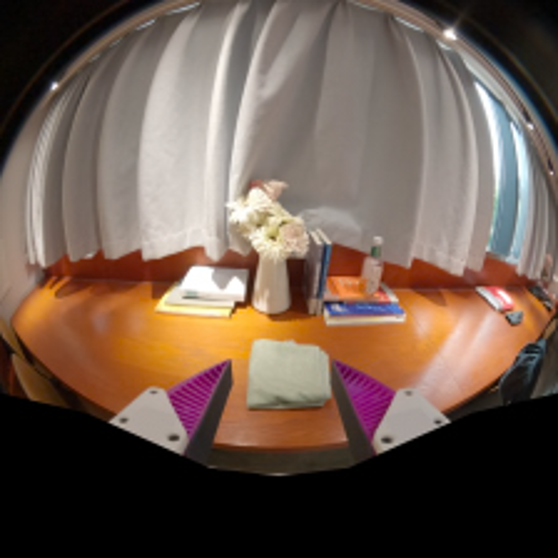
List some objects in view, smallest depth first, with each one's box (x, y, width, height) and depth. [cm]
folded green cloth: [247, 339, 84, 70]; 47.1 cm
upright book: [304, 232, 20, 82]; 66.3 cm
yellow book: [154, 291, 78, 28]; 66.7 cm
clear plastic bottle: [361, 237, 23, 57]; 67.2 cm
white vase: [252, 257, 39, 57]; 67.5 cm
blue book: [324, 301, 80, 15]; 68.9 cm
white book: [179, 267, 70, 34]; 71.5 cm
orange book: [324, 277, 75, 27]; 75.2 cm

